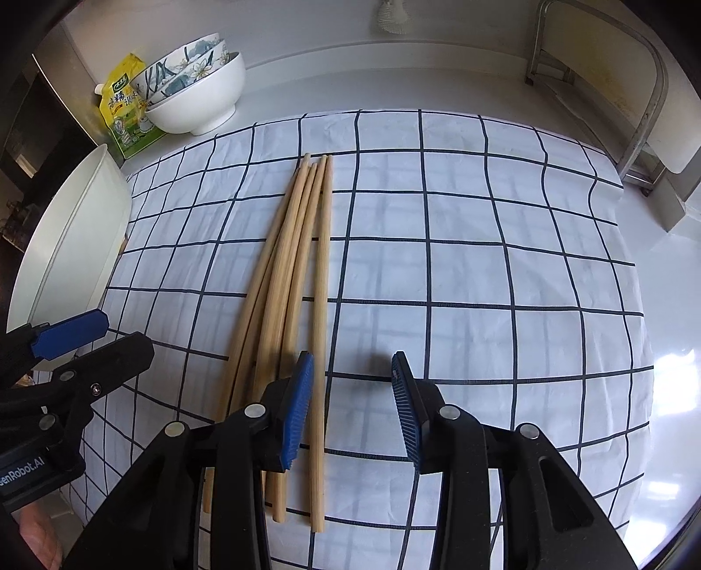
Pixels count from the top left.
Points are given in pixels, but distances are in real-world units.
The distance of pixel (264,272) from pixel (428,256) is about 9.5 centimetres.
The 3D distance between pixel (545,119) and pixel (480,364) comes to 28.9 centimetres.
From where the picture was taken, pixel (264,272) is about 15.4 centimetres away.
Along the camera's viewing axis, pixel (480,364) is 12.1 centimetres out.
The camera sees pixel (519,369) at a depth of 11.5 centimetres.
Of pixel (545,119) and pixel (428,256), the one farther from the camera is pixel (545,119).
